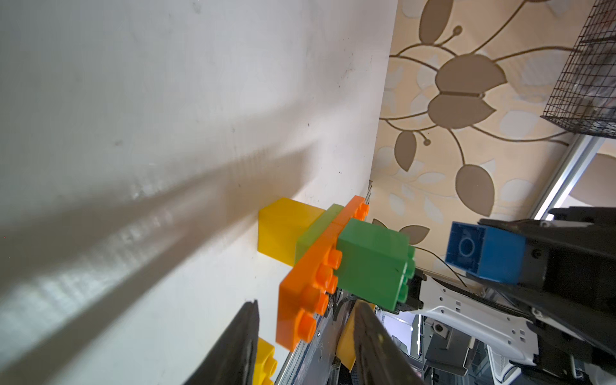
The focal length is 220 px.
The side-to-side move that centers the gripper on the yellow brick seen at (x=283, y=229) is 1.6 cm to the left.
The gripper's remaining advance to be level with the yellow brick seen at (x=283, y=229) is 5.4 cm.
